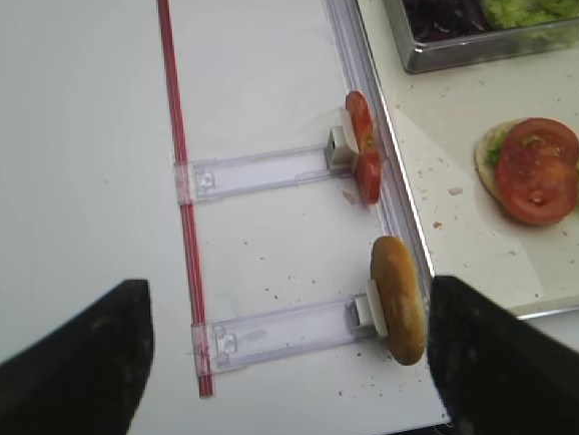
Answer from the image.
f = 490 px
The depth of the spot at [353, 3] exceeds that of the spot at [265, 347] by 9.7 centimeters.
In this image, the depth of the spot at [409, 97] is roughly 44.8 centimeters.
The spot at [126, 113] has a depth from the camera of 44.6 centimeters.
The spot at [198, 204] is at a depth of 41.9 centimeters.
The spot at [393, 183] sits 42.2 centimeters from the camera.
